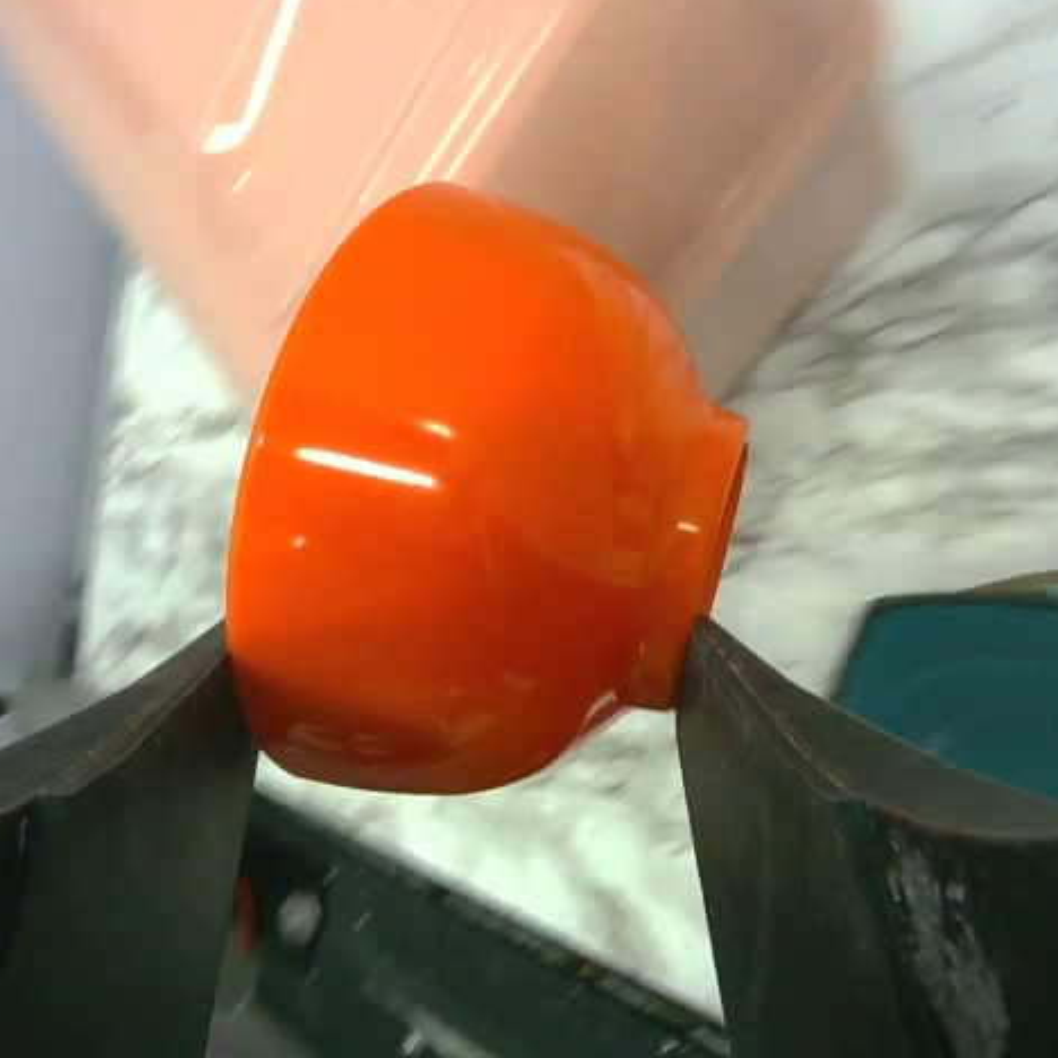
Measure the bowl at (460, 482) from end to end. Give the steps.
Real size ≈ 8.8 cm
Opposite edges: (404, 792), (563, 229)
Size in the image = √((563 - 404)² + (792 - 229)²) = 585 px
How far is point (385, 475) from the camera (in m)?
0.111
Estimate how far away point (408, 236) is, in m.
0.122
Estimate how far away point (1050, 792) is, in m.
0.283
